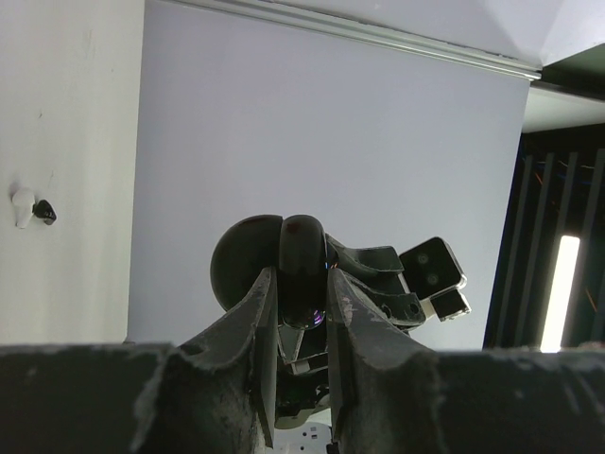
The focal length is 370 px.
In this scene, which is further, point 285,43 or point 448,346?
point 448,346

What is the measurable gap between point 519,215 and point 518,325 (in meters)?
0.736

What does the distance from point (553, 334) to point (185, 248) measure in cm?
221.2

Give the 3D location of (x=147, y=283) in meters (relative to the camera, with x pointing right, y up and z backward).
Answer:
(-0.343, -0.122, -0.783)

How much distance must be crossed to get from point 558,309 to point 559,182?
0.804 m

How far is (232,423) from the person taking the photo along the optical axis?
58 mm

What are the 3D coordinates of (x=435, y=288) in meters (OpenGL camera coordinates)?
(0.097, -0.047, -0.282)

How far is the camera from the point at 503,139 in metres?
0.958

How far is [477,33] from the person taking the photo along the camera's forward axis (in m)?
0.810

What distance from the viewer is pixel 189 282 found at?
0.805 metres

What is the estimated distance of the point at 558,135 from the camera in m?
2.260

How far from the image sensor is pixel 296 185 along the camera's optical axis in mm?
834

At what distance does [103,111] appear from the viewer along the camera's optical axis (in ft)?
1.558

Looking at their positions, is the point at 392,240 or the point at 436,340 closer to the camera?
the point at 392,240

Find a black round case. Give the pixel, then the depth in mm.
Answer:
(302,241), 140 mm

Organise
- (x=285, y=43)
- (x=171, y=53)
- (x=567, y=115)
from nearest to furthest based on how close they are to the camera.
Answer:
(x=171, y=53) < (x=285, y=43) < (x=567, y=115)

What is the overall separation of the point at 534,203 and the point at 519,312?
2.397 feet

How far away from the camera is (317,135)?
0.829 meters
